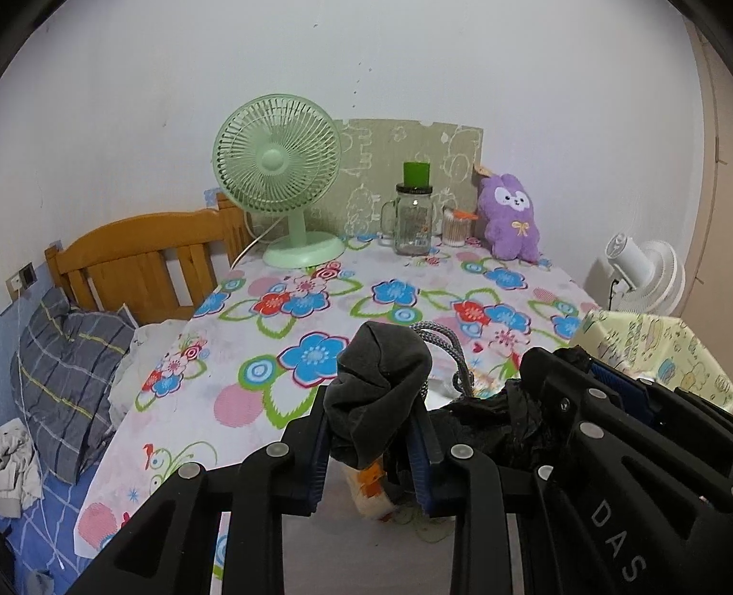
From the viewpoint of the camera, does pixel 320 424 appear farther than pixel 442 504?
Yes

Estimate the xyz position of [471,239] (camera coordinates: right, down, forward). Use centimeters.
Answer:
(25.6, -14.5, 68.2)

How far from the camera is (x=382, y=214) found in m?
0.68

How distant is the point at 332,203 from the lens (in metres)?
0.67

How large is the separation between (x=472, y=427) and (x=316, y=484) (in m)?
0.10

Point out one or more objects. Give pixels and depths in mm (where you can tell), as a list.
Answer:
- grey braided cord [450, 341]
- bunched dark grey cloth [378, 391]: 99 mm

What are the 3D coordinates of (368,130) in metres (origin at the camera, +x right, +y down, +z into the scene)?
(0.005, -0.375, 0.586)

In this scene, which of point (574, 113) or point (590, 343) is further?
point (574, 113)

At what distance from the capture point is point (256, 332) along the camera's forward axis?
370 millimetres

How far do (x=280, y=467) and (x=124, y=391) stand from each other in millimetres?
516

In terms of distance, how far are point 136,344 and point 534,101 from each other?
3.771ft

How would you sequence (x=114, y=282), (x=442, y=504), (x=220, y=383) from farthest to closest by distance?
(x=114, y=282) > (x=220, y=383) > (x=442, y=504)

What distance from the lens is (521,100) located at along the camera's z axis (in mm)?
526

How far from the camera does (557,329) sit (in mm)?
362

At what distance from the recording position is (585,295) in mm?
452

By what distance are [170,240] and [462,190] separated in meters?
0.76

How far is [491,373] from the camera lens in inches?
11.70

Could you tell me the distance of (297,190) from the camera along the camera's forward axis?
17.56 inches
